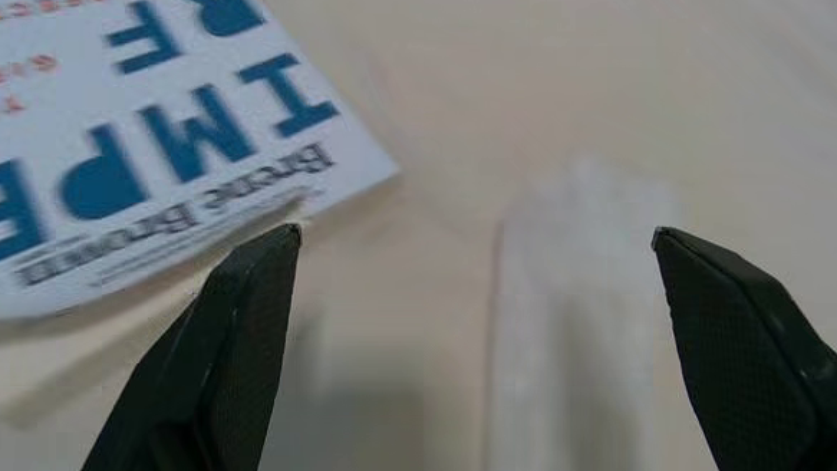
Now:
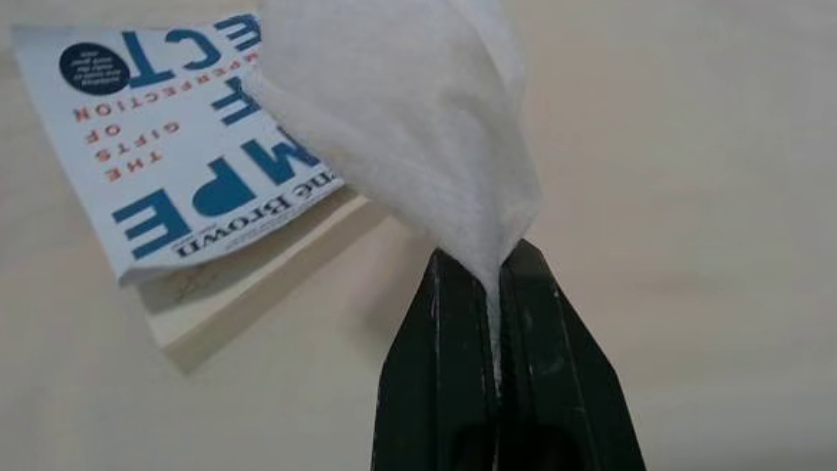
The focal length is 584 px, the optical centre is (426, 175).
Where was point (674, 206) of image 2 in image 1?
hidden
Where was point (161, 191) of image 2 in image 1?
[14, 163]
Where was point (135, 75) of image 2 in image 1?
out of view
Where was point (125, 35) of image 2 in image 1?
out of view
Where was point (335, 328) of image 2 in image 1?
hidden
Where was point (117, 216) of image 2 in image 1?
out of view
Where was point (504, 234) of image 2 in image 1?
moved
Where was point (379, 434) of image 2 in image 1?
on the gripper
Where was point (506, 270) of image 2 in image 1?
on the gripper
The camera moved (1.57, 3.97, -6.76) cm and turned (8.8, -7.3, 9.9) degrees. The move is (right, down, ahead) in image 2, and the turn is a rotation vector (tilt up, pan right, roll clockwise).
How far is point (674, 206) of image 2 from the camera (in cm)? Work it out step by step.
Match in image 1: hidden, so can't triangulate
Depth ≈ 22.9 cm
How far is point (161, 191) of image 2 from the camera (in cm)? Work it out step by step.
Match in image 1: (14, 163)
Lens distortion: small
Corrected for the turn = (14, 163) rotated by (-8.8, 7.3, -9.9) degrees = (122, 311)
Shift in y = 311 − 191 = 120 px
Pixels from centre = 311 − 175 = 136 px
Depth = (focal length × move down − pixels from centre × move ahead) ÷ shift = (584 × 3.97 − 136 × (-6.76)) ÷ 120 = (2318.48 − (-919.36)) ÷ 120 = 3237.84 ÷ 120 = 27.0 cm
